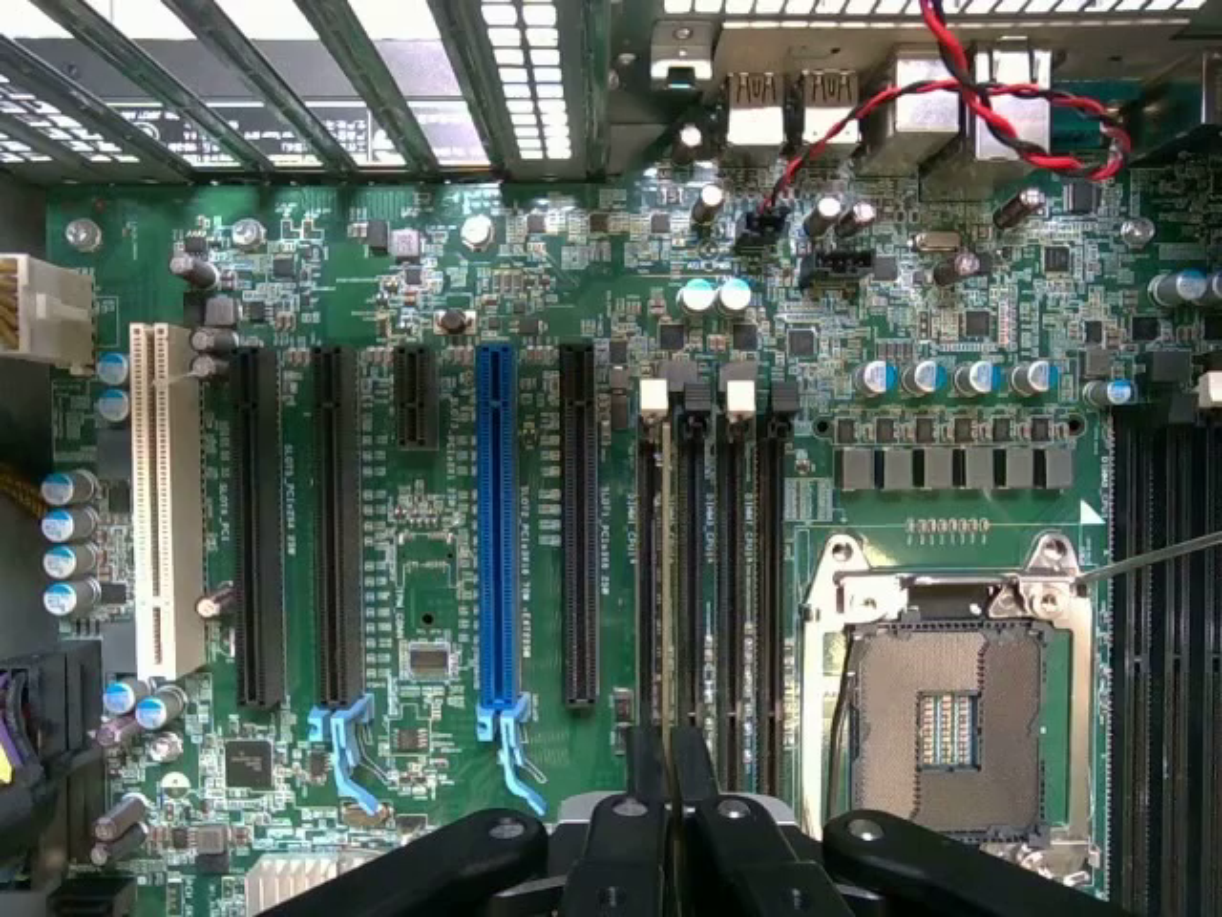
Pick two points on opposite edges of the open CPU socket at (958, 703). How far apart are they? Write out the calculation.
Actual span ~ 7.6 cm
Endpoints: (802, 703), (1089, 703)
Apparent span = 1089 - 802 = 287 px
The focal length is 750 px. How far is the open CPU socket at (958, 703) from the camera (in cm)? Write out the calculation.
Distance from the camera = focal length * actual span / apparent span = 750 * 7.6 / 287 = 19.9 cm
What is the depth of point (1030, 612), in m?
0.194
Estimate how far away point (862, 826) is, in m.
0.104
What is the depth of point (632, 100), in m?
0.182
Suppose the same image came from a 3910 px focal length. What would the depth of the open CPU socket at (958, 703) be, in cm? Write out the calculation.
Distance from the camera = focal length * actual span / apparent span = 3910 * 7.6 / 287 = 103.5 cm
